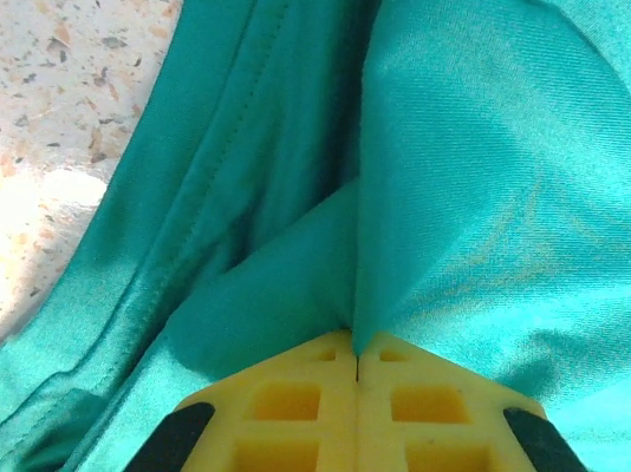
- Estimate how much forward motion is left before the fingertips draw even with the cloth at column 435, row 124. Reply in plain English.
- 0.7 inches.
- To line the hand up with the cloth at column 435, row 124, how far left or right, and how far up or down? Reply in plain English.
- 0.6 inches right and 1.7 inches up in the gripper's own frame.
